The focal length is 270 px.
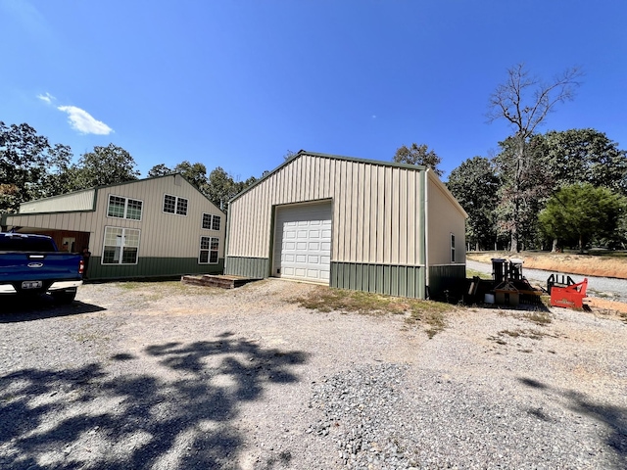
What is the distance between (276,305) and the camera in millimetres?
7707

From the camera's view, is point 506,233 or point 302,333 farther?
point 506,233

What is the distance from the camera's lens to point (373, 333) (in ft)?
17.3

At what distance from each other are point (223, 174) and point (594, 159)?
46432 mm

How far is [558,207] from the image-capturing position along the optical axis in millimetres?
25375

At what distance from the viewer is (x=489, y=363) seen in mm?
3887

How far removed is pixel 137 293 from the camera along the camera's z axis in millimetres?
9500

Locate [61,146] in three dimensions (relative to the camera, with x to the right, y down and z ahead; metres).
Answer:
(-28.43, -9.99, 30.98)

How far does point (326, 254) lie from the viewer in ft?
34.1

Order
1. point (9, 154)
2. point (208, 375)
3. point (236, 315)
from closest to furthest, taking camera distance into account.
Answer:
1. point (208, 375)
2. point (236, 315)
3. point (9, 154)

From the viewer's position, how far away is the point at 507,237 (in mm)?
38812

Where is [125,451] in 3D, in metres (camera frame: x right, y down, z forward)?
(-1.40, 1.62, 2.06)

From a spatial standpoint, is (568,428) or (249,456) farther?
(568,428)

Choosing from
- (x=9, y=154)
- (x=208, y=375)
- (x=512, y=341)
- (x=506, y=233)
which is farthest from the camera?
(x=506, y=233)

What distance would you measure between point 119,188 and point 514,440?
55.8 ft

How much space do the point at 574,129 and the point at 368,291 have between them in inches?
1675

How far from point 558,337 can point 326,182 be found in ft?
25.5

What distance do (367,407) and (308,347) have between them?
1834 millimetres

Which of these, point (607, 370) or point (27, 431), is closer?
point (27, 431)

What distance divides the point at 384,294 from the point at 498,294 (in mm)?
3779

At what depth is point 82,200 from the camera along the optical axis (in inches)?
576

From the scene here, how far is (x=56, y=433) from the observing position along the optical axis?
225 cm

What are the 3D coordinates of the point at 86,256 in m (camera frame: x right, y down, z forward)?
(-10.63, 0.99, 12.88)
